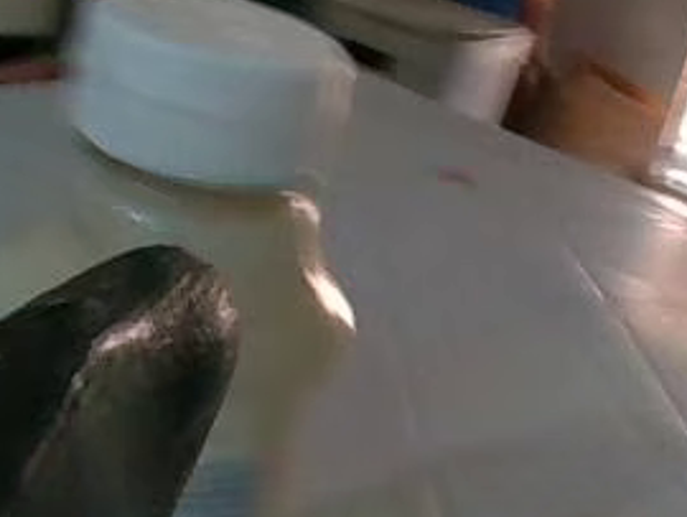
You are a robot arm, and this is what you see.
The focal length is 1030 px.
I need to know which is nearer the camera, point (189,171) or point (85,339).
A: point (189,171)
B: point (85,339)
B
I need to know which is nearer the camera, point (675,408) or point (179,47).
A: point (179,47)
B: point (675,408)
A
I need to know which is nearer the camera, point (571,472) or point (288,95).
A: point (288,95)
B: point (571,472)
A
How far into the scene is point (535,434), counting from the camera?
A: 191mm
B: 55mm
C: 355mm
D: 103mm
C
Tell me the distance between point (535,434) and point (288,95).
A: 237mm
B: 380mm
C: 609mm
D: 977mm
A
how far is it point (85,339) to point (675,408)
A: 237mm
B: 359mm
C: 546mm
B
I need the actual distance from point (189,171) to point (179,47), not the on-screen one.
17mm.
